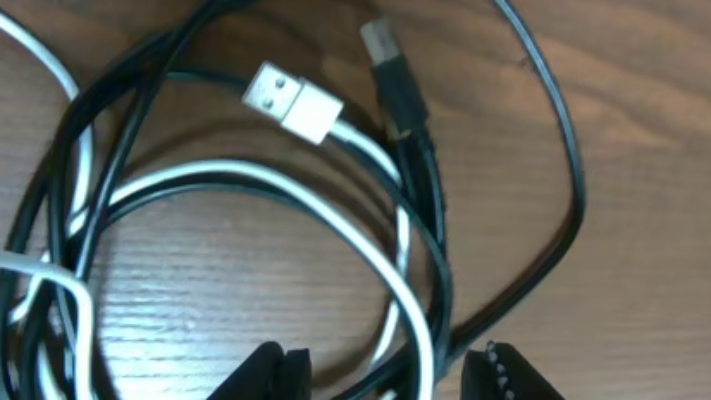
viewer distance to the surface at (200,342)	17 cm.
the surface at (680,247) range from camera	23 cm.
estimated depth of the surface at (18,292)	16 cm.
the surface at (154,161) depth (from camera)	16 cm.
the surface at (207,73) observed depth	16 cm.
